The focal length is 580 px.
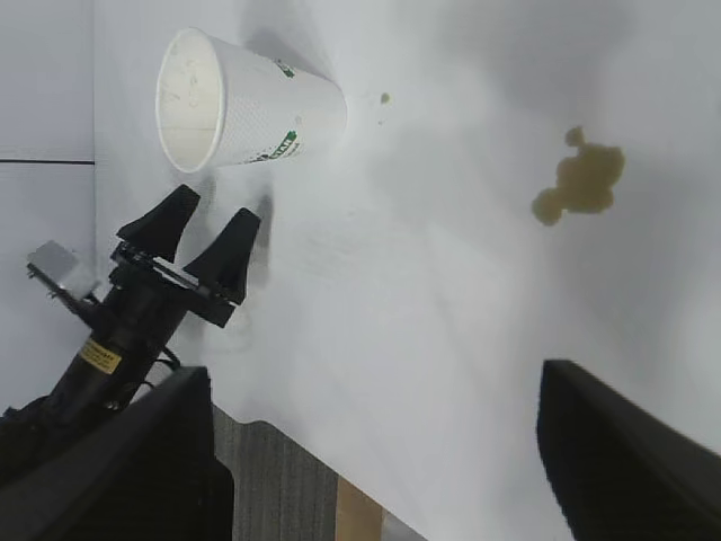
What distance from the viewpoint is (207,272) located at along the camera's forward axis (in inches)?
16.88

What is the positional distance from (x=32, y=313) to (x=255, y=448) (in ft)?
3.83

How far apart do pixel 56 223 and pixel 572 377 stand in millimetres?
860

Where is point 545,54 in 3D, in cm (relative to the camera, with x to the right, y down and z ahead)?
(9.9, -11.1, 31.9)

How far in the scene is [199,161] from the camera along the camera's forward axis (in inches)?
13.74

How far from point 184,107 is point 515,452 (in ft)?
0.96

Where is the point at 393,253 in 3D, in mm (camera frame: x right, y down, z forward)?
(21, -3, 402)

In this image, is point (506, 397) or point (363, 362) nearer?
point (506, 397)

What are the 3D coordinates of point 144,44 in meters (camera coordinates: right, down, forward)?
(-0.243, -0.236, 0.645)

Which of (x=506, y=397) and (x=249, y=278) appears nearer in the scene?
(x=506, y=397)

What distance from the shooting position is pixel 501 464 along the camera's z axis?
0.35 metres

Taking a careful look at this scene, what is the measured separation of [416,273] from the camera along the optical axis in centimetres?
39.0

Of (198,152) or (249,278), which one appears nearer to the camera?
(198,152)

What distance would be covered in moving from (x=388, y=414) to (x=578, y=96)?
0.798ft

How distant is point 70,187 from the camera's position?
81.8 cm

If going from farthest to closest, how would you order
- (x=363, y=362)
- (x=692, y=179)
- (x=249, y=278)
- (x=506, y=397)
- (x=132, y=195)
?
(x=132, y=195) > (x=249, y=278) > (x=363, y=362) > (x=506, y=397) > (x=692, y=179)

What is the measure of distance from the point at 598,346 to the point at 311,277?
0.23 m

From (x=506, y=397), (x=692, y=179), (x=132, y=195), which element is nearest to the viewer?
(x=692, y=179)

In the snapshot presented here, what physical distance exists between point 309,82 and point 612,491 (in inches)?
13.66

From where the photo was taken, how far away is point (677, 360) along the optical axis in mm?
282

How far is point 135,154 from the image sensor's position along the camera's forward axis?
2.244ft

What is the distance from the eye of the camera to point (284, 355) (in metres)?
0.49

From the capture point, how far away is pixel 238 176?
526mm
